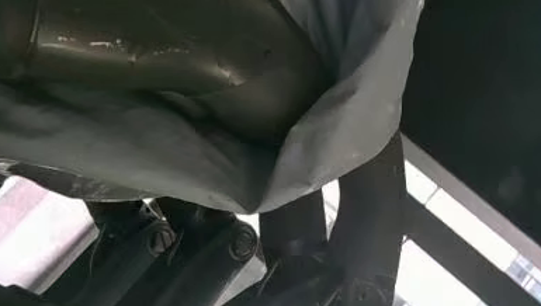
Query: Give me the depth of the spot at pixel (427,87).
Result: about 0.332 m
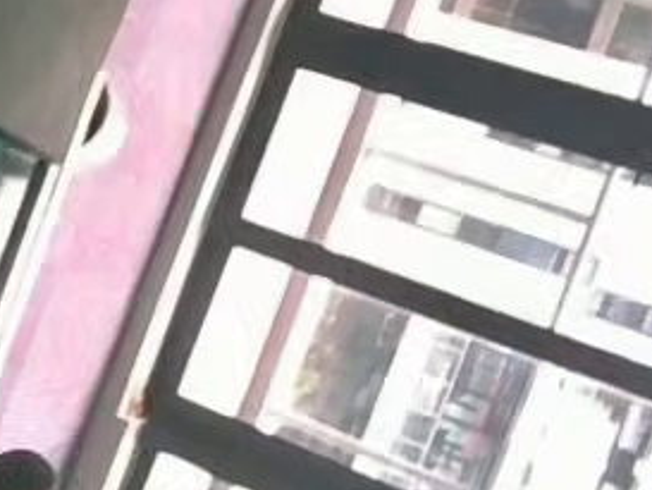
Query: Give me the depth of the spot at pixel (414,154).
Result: about 2.854 m
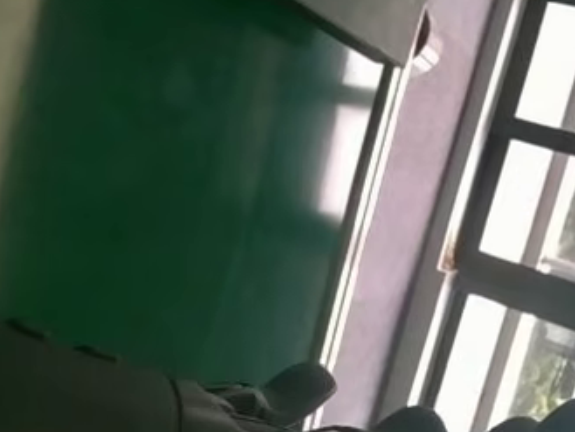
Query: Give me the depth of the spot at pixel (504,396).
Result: about 2.650 m
